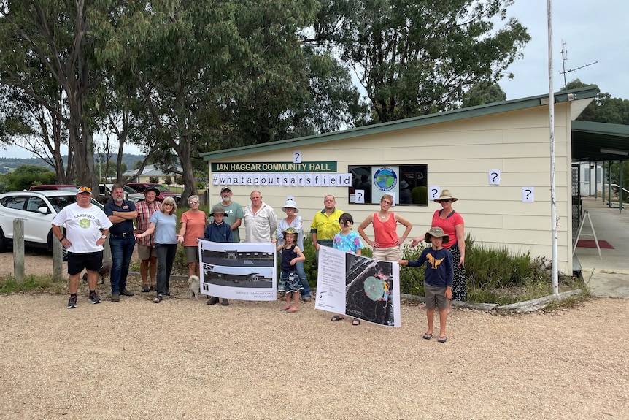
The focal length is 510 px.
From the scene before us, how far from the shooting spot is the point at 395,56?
24578 mm

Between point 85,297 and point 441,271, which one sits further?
point 85,297

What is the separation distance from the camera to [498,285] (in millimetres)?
7723

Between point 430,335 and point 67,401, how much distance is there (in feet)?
11.9

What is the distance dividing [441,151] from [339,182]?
2.13 meters

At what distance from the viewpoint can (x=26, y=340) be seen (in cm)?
573

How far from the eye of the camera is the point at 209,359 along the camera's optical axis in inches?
198

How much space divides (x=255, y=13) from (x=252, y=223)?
1284 cm

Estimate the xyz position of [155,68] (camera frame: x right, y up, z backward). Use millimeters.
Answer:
(-5744, 5100, -18250)

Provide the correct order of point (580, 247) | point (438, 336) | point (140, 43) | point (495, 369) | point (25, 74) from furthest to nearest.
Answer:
point (25, 74), point (140, 43), point (580, 247), point (438, 336), point (495, 369)

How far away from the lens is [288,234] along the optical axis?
673 centimetres

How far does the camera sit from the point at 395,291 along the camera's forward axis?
586 cm

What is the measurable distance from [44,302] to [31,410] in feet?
12.8

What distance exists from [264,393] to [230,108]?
59.1ft

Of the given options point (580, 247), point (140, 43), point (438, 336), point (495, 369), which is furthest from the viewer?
point (140, 43)

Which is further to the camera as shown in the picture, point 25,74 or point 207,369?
point 25,74

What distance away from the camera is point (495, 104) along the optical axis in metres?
8.51

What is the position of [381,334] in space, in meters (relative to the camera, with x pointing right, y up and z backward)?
(0.77, -1.44, -5.87)

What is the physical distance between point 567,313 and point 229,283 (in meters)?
4.55

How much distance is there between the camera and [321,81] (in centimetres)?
2273

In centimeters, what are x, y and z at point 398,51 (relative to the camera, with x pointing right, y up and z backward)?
(398, 748, -2394)

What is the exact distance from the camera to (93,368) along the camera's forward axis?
483 centimetres
